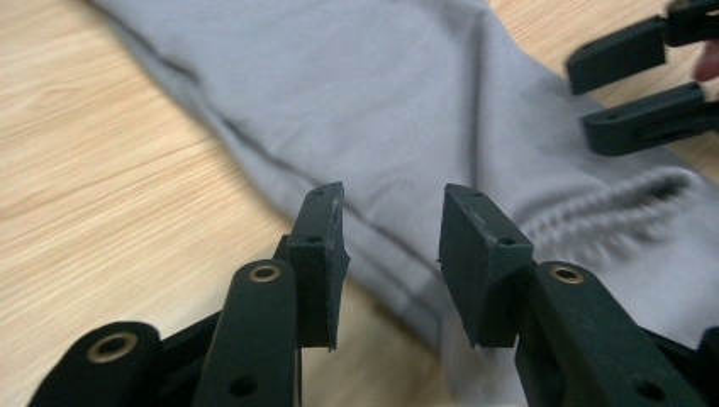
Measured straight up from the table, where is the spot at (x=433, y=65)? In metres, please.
0.000
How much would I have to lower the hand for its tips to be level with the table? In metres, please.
0.033
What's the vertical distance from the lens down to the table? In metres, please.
0.131
